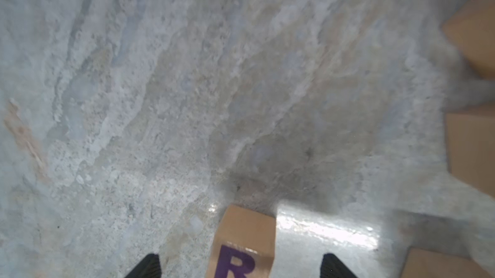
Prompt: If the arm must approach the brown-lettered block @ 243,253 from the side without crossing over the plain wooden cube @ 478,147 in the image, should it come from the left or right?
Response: left

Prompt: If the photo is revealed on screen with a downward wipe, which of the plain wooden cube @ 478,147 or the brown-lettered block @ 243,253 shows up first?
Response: the plain wooden cube

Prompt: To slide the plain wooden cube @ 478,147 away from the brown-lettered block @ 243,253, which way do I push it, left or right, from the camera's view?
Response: right

